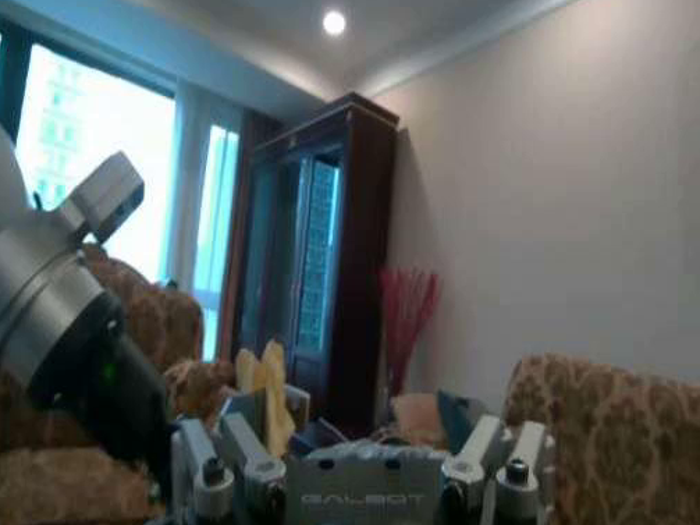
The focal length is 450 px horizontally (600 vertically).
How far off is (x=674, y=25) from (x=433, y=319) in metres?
1.532

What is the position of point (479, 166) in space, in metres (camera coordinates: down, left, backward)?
(-0.414, -0.737, -2.639)

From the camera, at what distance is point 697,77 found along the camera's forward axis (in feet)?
6.053

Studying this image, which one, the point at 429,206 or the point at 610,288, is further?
the point at 429,206

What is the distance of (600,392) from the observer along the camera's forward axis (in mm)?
1697

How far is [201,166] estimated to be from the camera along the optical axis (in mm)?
4228

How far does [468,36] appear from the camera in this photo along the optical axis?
2856mm

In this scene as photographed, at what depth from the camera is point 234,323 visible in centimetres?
418.4

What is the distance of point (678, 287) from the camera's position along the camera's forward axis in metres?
1.804

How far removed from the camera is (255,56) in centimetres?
351.6

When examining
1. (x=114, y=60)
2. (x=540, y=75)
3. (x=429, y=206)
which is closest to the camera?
(x=540, y=75)

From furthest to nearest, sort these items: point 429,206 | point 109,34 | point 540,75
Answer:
point 109,34, point 429,206, point 540,75

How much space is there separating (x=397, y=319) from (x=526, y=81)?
1.213 metres

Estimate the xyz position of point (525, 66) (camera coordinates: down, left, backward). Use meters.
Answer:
(-0.797, -0.943, -2.492)

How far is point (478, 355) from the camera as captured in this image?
2453 millimetres

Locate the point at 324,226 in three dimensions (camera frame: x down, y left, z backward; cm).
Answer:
(-20.7, 19.7, -344.0)

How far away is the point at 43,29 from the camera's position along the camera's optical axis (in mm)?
3721

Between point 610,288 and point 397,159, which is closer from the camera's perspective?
point 610,288

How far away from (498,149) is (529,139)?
0.183 m

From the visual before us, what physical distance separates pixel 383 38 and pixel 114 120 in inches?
99.63

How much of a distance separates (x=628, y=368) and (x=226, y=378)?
1.601 m

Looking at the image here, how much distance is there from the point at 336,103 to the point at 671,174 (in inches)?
78.62

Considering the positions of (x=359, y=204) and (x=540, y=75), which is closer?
(x=540, y=75)
